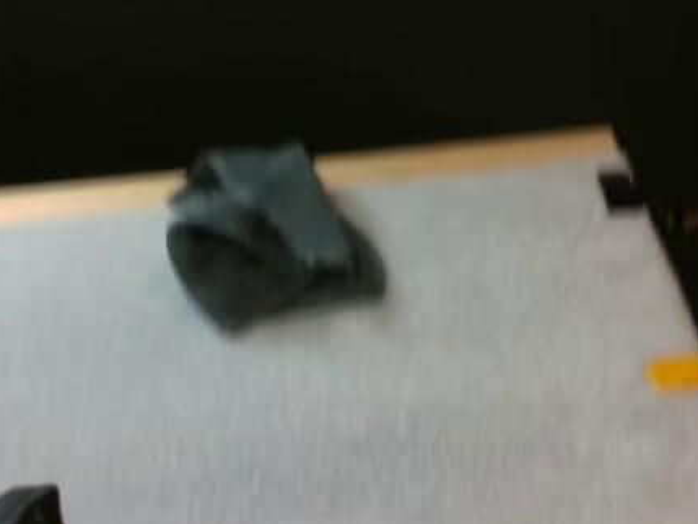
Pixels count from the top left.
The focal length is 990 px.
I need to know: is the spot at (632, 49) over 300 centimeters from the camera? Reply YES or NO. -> NO.
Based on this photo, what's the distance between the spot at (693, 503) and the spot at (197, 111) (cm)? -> Around 94.1 centimeters.
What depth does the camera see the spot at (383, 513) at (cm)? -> Around 55.4 centimeters.
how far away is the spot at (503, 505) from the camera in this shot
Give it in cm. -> Around 54.7 centimeters.
